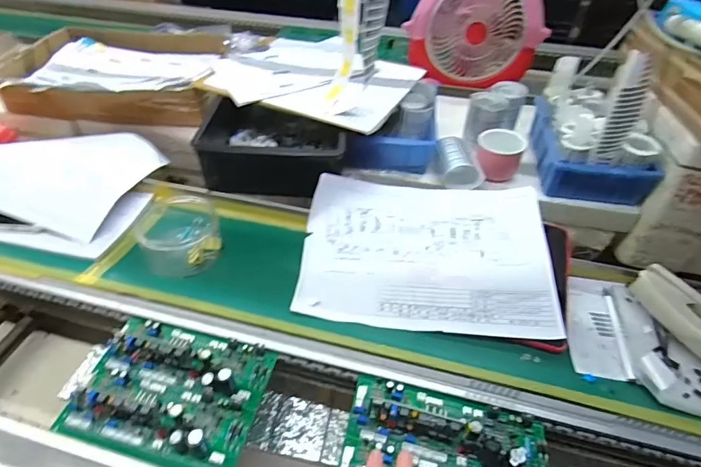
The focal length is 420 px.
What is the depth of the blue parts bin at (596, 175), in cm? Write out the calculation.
Edges: (531, 125), (650, 193)
True span ≈ 20.1 cm
Span in the image = √((650 - 531)² + (193 - 125)²) = 137 px
Distance from the camera = focal length × true span / span in the image = 420 × 20.1 / 137 = 61.6 cm
